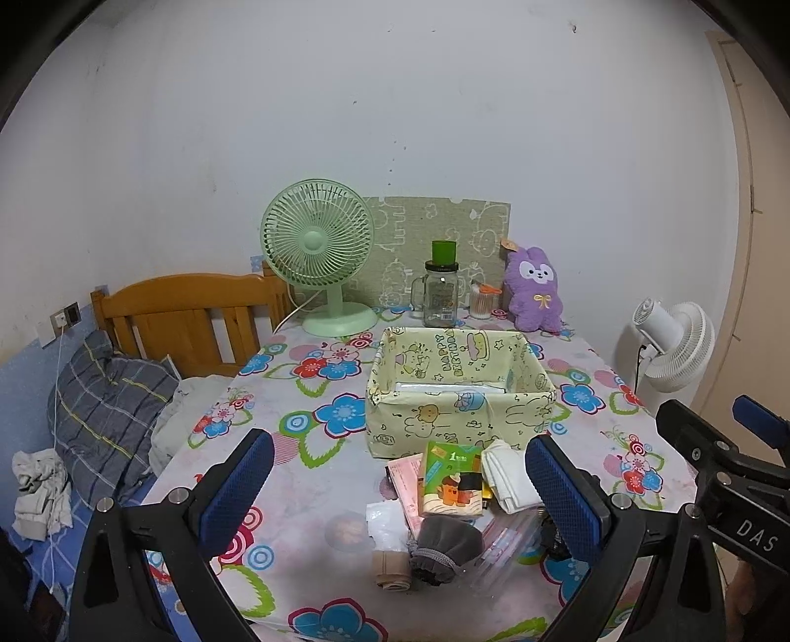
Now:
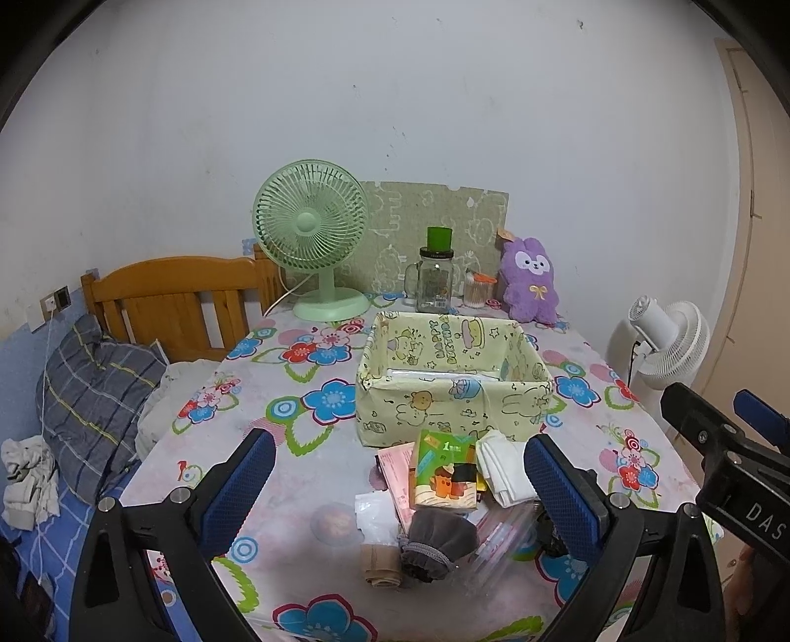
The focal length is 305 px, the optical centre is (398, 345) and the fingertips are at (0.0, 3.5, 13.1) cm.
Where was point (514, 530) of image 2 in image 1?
[519, 535]
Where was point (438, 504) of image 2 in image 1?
[446, 512]
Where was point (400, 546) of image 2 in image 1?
[410, 551]
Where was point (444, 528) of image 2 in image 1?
[451, 534]
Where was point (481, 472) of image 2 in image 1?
[486, 481]
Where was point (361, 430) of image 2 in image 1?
[371, 442]
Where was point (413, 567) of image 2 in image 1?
[421, 571]
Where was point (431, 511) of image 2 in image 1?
[439, 518]
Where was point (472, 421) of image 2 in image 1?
[477, 431]
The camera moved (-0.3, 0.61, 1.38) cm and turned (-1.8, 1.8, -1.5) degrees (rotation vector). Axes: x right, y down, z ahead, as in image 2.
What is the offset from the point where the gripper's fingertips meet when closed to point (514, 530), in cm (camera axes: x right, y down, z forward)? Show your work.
Same point in image 1: (519, 535)
Lens distortion: too large to triangulate
Estimated depth ~ 20.8 cm
Right of the camera ~ 9.8 cm
Down from the camera ~ 15.6 cm
Offset = (right, down, depth) - fingertips = (9.8, 15.6, 20.8) - (0.0, 3.5, 13.1) = (9.8, 12.1, 7.7) cm
If I closed now, would that point be between the fingertips? no
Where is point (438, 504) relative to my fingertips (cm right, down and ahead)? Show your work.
Same point in image 1: (446, 512)
Lens distortion: too large to triangulate
Estimated depth ~ 21.6 cm
Right of the camera ~ 3.2 cm
Down from the camera ~ 12.6 cm
Offset = (right, down, depth) - fingertips = (3.2, 12.6, 21.6) - (0.0, 3.5, 13.1) = (3.2, 9.1, 8.5) cm
If I closed now, would that point be between the fingertips? no
